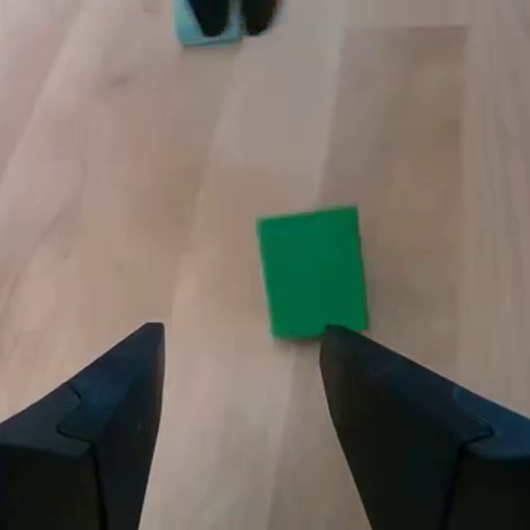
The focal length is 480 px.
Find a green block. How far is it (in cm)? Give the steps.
Location: (311, 256)
Edge pixels: (266, 281), (362, 267)
Apparent size = √((362 − 266)² + (281 − 267)²) = 97 px
Actual size ≈ 2.9 cm
Distance from the camera = focal length × actual size ÷ apparent size = 480 × 2.9 ÷ 97 = 14.4 cm
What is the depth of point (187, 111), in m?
0.210
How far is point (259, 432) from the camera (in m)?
0.148
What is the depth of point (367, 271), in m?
0.162
